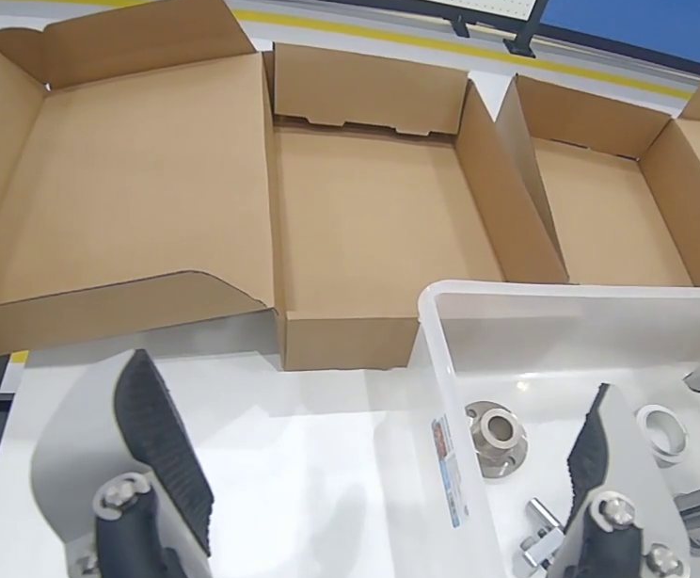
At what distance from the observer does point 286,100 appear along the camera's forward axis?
485 millimetres

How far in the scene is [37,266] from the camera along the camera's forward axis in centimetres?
31.8

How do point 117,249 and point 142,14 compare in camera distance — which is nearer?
point 117,249

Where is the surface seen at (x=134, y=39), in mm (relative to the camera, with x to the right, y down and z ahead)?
(-198, -227, 444)

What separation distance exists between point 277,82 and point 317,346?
0.29m

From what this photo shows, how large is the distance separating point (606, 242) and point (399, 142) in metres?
0.24

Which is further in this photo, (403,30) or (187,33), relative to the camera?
(403,30)

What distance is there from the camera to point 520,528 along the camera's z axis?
276mm

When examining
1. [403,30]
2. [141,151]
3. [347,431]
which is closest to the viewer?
[347,431]

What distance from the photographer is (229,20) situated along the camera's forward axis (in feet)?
1.45

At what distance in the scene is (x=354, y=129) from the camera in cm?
51.9

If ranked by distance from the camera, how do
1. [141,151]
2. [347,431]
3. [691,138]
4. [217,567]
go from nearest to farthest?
1. [217,567]
2. [347,431]
3. [141,151]
4. [691,138]

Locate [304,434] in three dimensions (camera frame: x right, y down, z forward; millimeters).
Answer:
(-31, 99, 299)

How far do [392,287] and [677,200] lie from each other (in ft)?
1.14

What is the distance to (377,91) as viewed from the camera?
498 mm

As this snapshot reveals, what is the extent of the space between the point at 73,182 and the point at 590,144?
0.53m

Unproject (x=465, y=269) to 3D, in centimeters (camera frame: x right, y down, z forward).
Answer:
(10.3, -1.7, 41.1)

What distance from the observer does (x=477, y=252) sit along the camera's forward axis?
0.43 meters

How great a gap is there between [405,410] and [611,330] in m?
0.16

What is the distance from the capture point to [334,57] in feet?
1.55

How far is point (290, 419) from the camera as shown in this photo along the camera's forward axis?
30.4 cm

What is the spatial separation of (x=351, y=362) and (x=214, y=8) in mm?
340

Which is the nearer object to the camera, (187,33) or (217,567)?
(217,567)
